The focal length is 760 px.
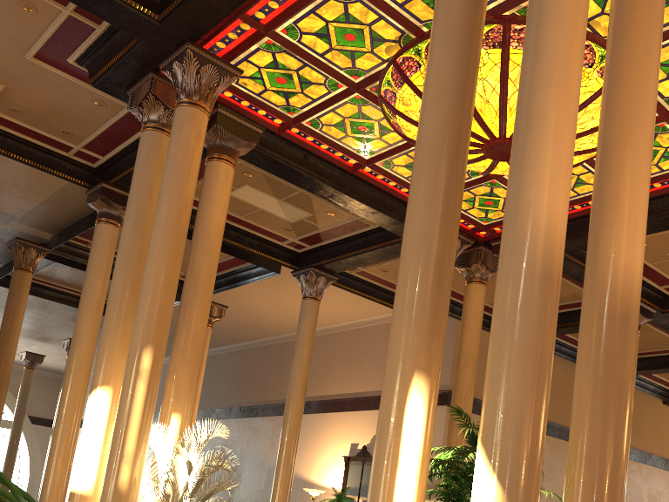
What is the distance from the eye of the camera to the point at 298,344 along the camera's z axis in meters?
14.1

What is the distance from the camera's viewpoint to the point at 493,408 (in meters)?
3.78

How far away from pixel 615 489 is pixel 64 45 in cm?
809

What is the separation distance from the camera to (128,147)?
1170 centimetres

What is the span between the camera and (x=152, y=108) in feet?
30.2

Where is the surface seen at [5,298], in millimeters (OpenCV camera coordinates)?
(-9017, 1376, 21878)

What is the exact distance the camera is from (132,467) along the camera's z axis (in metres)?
7.26

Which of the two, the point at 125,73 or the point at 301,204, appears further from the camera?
the point at 301,204

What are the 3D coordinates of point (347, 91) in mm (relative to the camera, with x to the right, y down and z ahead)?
(134, -1798, 9391)

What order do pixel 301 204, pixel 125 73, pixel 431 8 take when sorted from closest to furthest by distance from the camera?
pixel 431 8
pixel 125 73
pixel 301 204

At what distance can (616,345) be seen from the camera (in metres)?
4.36

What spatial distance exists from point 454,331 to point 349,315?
3.28 metres

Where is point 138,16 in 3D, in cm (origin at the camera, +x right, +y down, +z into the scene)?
(-194, -223, 831)

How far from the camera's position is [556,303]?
3.98m

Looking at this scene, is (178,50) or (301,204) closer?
(178,50)

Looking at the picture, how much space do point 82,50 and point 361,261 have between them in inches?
231

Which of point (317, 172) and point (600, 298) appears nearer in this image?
point (600, 298)

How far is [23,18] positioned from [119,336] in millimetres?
3631

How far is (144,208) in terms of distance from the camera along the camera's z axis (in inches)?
349

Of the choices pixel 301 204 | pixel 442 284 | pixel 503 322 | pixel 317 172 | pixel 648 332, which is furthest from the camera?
pixel 648 332

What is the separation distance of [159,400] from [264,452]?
7278mm

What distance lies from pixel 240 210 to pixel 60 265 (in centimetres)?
645

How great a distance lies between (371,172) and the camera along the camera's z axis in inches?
441
